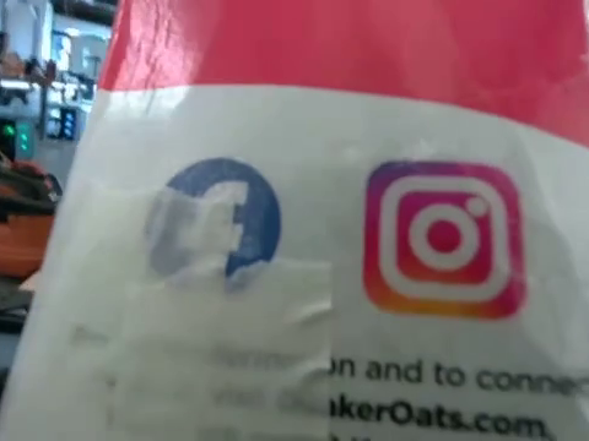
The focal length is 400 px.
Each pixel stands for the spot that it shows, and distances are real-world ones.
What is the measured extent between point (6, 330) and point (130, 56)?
23.06 inches

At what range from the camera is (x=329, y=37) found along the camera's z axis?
0.202 ft

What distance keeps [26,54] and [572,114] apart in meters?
4.681

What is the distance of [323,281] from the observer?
2.06 inches

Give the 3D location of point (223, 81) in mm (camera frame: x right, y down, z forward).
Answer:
(-11, -21, 60)

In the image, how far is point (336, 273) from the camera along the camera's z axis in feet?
0.173

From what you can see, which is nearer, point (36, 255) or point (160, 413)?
point (160, 413)

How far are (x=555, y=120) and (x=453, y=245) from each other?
25 millimetres

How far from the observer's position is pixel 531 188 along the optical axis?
5.6 centimetres

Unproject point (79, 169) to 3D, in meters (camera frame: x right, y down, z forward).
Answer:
(-0.033, -0.008, 0.060)

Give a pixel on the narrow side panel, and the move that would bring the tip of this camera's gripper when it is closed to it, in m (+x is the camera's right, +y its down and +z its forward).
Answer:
(344, 246), offset (-0.001, -0.017, -0.056)

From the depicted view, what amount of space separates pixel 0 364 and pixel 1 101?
407.2 cm

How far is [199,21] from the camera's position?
2.50 inches

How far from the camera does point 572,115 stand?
5.9cm

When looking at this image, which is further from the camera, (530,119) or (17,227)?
(17,227)

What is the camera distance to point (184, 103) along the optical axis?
2.36 inches

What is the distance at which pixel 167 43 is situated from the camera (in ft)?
0.207
